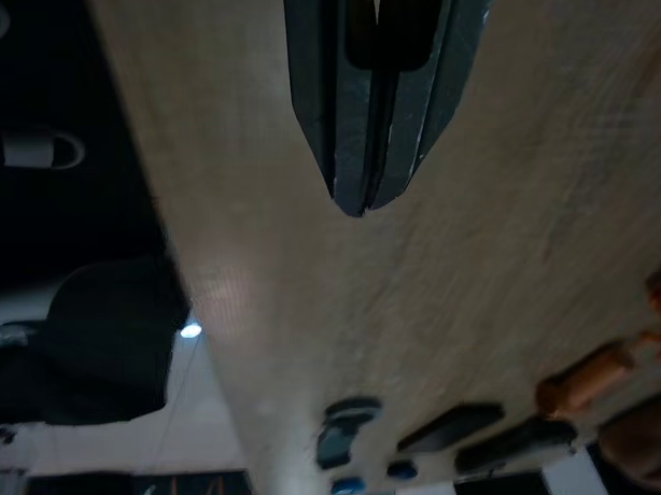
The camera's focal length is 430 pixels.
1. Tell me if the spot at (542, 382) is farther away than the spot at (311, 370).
Yes.
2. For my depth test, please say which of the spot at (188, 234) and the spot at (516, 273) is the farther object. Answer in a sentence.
Between the spot at (188, 234) and the spot at (516, 273), the object deeper in the scene is the spot at (516, 273).
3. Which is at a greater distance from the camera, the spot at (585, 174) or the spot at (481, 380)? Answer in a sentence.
Of the two, the spot at (585, 174) and the spot at (481, 380), the farther is the spot at (481, 380).
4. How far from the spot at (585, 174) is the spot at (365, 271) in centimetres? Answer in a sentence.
Measured point to point, the spot at (365, 271) and the spot at (585, 174) are 13.4 cm apart.
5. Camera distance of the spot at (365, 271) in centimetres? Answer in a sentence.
From the viewpoint of this photo, the spot at (365, 271) is 27.2 cm away.
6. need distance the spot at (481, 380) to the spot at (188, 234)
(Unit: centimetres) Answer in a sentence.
distance from the spot at (481, 380) to the spot at (188, 234) is roughly 36.7 cm
